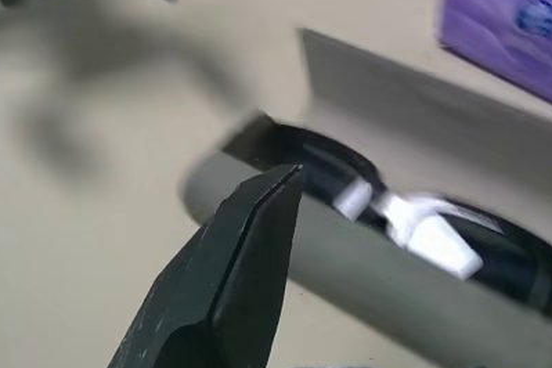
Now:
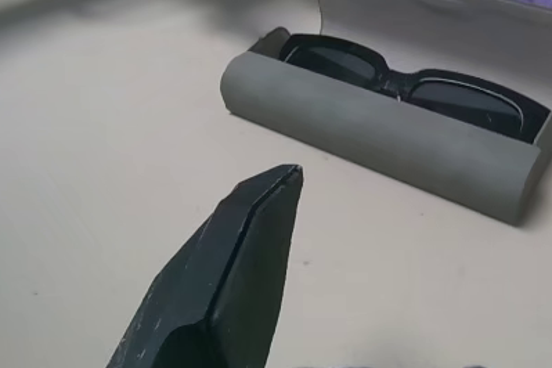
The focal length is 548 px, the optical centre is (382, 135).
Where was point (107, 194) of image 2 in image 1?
[29, 342]
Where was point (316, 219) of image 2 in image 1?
out of view
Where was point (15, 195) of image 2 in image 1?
out of view
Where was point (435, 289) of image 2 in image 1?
out of view
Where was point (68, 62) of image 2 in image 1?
[10, 134]
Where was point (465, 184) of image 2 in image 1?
[471, 363]
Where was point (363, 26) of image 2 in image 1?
[358, 110]
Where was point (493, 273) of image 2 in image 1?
out of view
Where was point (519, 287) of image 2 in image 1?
out of view
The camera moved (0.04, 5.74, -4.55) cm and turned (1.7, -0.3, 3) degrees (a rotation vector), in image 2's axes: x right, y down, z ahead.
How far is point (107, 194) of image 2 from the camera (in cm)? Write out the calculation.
In image 1: (29, 342)
Lens distortion: small
Corrected for the turn = (29, 342) rotated by (-1.7, 0.3, -3) degrees = (41, 378)
Disparity in y = 378 - 194 = 184 px
Pixels from centre = 378 - 135 = 243 px
Depth = (focal length * move down - pixels from centre * move ahead) / disparity = (548 * 5.74 - 243 * (-4.55)) / 184 = (3145.52 - (-1105.65)) / 184 = 4251.17 / 184 = 23.1 cm
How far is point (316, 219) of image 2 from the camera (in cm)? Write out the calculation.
In image 1: out of view, so can't triangulate
Estimated depth ≈ 21.7 cm
